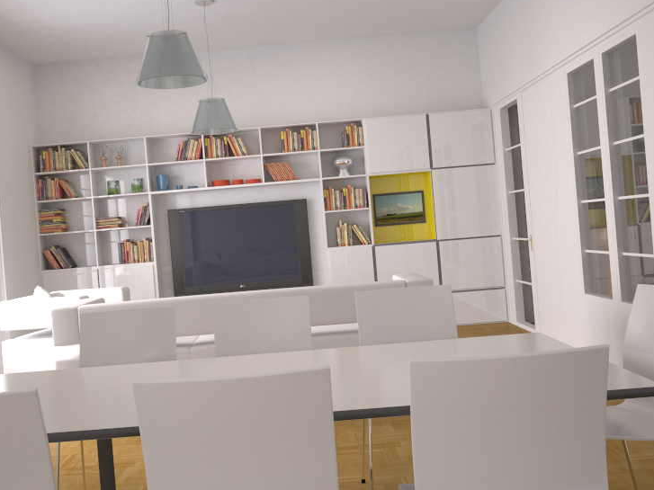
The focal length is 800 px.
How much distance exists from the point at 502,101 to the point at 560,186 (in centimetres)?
191

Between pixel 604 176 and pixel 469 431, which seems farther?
pixel 604 176

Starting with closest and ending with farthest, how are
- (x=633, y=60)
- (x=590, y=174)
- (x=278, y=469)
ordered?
(x=278, y=469)
(x=633, y=60)
(x=590, y=174)

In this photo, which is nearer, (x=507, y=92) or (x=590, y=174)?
(x=590, y=174)

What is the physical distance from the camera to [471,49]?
9646mm

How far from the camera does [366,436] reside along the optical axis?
4767 mm

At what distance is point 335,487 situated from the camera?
198cm

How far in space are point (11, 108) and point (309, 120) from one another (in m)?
3.40

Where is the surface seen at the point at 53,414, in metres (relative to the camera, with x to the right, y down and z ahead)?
(-0.88, 0.55, 2.54)

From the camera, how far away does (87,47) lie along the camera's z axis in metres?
8.84

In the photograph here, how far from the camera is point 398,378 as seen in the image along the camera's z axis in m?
2.73

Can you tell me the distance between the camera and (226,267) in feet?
30.9

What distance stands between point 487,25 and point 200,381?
812 centimetres

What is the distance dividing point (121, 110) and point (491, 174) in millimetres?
4456

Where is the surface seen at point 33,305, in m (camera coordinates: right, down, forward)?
(-2.52, 0.52, 6.73)

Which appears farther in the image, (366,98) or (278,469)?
(366,98)

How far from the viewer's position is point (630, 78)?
5628mm

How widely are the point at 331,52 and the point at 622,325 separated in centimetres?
507

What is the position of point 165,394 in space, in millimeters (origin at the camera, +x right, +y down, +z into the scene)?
(-383, 353, 1874)

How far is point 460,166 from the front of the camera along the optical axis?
9300 mm

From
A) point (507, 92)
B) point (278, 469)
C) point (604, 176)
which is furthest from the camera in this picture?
point (507, 92)

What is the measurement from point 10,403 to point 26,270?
7.27m

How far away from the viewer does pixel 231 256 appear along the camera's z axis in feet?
30.9
